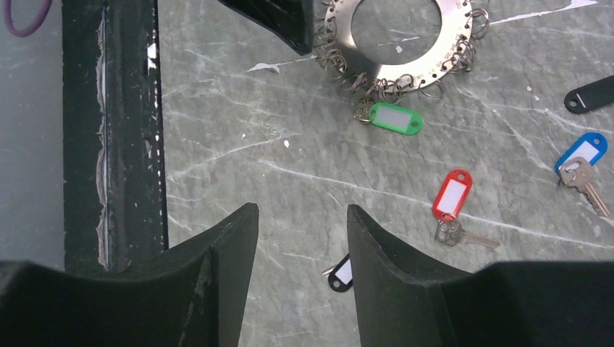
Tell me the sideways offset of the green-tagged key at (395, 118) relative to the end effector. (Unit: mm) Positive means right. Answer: +82
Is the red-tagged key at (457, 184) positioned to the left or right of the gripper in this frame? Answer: right
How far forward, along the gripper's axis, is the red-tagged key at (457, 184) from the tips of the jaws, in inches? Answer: 3.5
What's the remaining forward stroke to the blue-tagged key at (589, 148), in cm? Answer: 10.5
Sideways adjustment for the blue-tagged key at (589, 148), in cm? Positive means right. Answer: +24.1
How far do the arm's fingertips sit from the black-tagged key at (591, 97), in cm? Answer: 28.6
